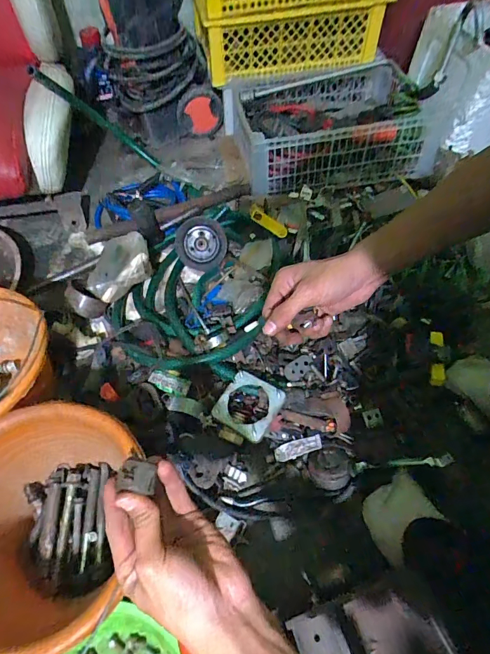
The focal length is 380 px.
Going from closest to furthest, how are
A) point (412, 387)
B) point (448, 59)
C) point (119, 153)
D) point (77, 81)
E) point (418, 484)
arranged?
1. point (418, 484)
2. point (412, 387)
3. point (448, 59)
4. point (119, 153)
5. point (77, 81)

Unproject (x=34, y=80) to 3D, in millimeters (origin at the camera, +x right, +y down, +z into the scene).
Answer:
(-396, -465, 714)

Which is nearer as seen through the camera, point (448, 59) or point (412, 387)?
point (412, 387)

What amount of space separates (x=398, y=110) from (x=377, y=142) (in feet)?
0.266

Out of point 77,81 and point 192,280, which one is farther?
point 77,81

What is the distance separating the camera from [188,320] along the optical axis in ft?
2.290

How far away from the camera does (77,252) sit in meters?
0.833

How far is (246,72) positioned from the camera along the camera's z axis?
895 mm

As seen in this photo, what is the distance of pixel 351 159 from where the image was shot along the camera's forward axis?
32.03 inches

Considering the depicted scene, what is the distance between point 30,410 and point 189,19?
3.413ft

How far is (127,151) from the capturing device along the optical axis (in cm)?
96.1

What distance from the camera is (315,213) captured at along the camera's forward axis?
834mm

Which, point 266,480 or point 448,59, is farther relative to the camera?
point 448,59

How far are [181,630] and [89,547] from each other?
31.7 centimetres

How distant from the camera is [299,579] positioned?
0.513 m

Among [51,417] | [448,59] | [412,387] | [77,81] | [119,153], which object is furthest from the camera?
[77,81]

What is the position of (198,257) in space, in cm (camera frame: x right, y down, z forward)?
(-9.3, -14.0, 76.4)

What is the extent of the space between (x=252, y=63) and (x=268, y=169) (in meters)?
0.298

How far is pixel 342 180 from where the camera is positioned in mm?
846

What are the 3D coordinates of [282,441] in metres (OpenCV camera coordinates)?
(0.059, 0.179, 0.592)

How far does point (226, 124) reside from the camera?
97.9 cm

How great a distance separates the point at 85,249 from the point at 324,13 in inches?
28.80

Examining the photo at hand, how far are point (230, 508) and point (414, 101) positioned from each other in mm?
854
